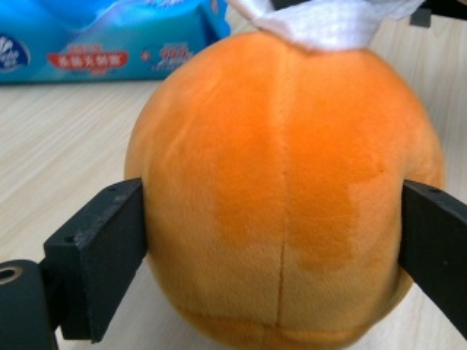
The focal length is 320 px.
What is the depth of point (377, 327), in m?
0.145
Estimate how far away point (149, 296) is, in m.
0.154
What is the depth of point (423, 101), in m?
0.257
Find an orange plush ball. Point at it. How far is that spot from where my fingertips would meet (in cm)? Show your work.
Where the fingertips would meet: pixel (266, 196), depth: about 11.4 cm
Orange plush ball: pixel (280, 190), depth: about 7.2 cm
Forward = object depth - fingertip depth = 7.2 - 11.4 = -4.2 cm
Right of the fingertips: about 0.0 cm
Down from the fingertips: about -0.4 cm
Distance = sqrt(forward^2 + right^2 + down^2) = sqrt((-4.2)^2 + 0.0^2 + (-0.4)^2) = 4.2 cm
